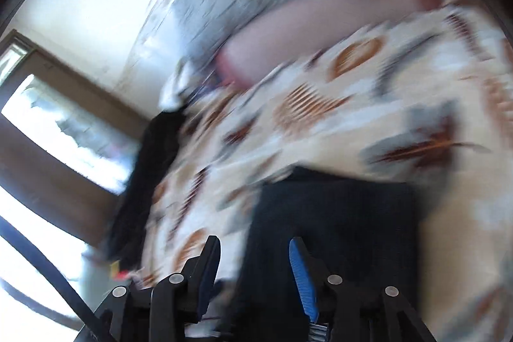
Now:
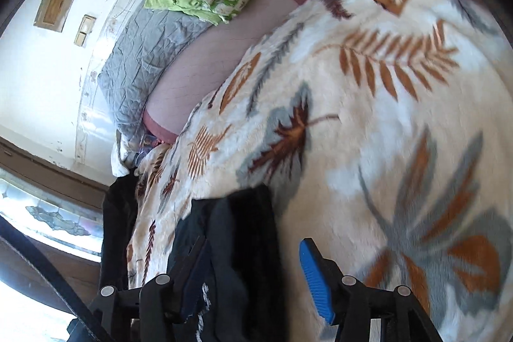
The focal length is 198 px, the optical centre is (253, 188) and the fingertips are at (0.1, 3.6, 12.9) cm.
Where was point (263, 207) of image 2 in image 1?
[404, 205]
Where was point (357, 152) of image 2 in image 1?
[504, 194]
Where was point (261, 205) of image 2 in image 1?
[402, 202]
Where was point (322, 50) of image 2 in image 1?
[471, 78]
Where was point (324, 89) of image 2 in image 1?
[476, 117]
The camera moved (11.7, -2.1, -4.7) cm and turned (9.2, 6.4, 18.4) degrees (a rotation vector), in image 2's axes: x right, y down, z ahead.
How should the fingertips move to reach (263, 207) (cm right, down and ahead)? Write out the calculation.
Same point in image 1: (404, 205)
Lens distortion: too large to triangulate
Depth by eye ≈ 18.4 cm
Right of the camera = (x - centre x) × depth / focal length = (263 - 253) × 18.4 / 198 = 0.9 cm
Down from the camera = (y - centre y) × depth / focal length = (207 - 188) × 18.4 / 198 = 1.8 cm
From the fingertips = (right, down, depth) - fingertips = (0.9, 1.8, 18.4) - (0.1, 3.6, 12.9) = (0.8, -1.8, 5.5) cm
Between the fingers? no
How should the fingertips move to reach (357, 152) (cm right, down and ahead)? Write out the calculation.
Same point in image 1: (504, 194)
Lens distortion: too large to triangulate
Depth by eye ≈ 14.2 cm
Right of the camera ≈ 8.3 cm
Down from the camera ≈ -2.9 cm
From the fingertips = (right, down, depth) - fingertips = (8.3, -2.9, 14.2) - (0.1, 3.6, 12.9) = (8.2, -6.5, 1.3) cm
Between the fingers? no
